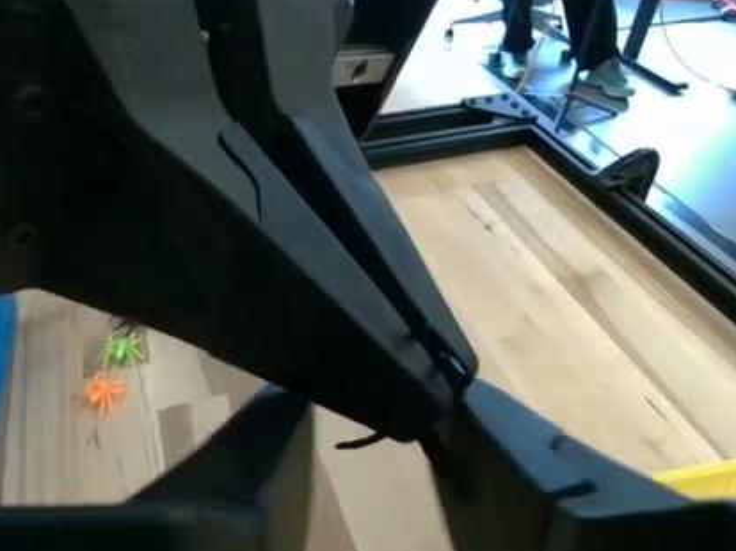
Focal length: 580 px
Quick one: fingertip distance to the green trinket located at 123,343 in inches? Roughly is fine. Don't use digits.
Thirteen inches

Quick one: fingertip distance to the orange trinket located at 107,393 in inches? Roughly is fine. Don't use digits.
Twelve inches

